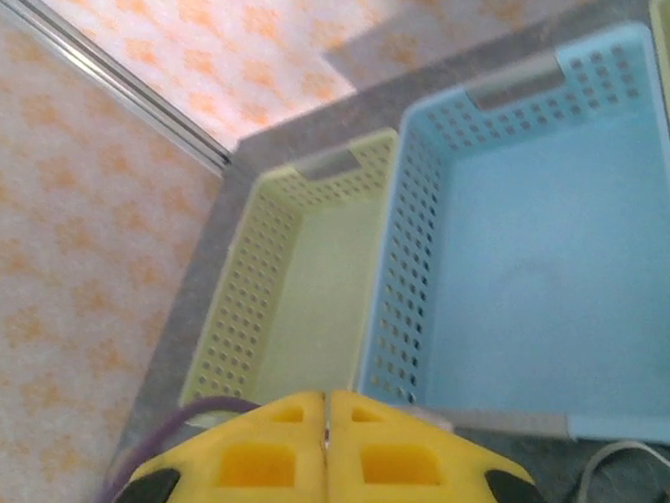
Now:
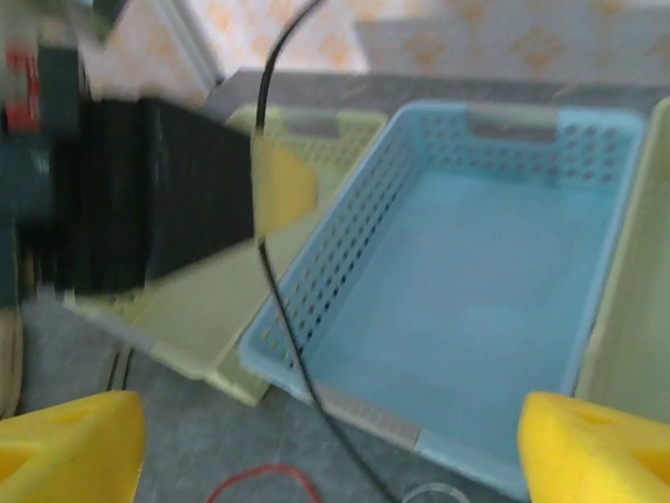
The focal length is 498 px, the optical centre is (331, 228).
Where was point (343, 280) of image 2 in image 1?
[422, 297]
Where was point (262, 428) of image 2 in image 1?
hidden
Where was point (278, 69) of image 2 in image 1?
[274, 125]
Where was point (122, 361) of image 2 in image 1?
hidden
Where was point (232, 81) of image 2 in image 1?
[240, 154]
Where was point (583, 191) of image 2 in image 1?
[613, 114]
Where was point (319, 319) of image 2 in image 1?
[417, 344]
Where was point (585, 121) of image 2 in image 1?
[585, 50]
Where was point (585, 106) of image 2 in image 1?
[576, 31]
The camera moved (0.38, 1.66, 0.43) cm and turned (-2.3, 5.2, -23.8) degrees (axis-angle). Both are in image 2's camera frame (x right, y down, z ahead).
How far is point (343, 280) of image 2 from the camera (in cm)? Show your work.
Same point in image 1: (422, 297)
Lens distortion: small
Without the rotation = (422, 297) rotated by (2.3, -5.2, 23.8) degrees = (346, 298)
Parallax in y = 298 - 280 = 18 px
Pixels from centre = 298 - 228 = 70 px
Depth = (focal length * move down - pixels from centre * move ahead) / parallax = (498 * 1.66 - 70 * 0.43) / 18 = (826.68 - 30.1) / 18 = 796.58 / 18 = 44.3 cm
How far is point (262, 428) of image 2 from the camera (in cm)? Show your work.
Same point in image 1: hidden, so can't triangulate
Depth ~ 39.4 cm
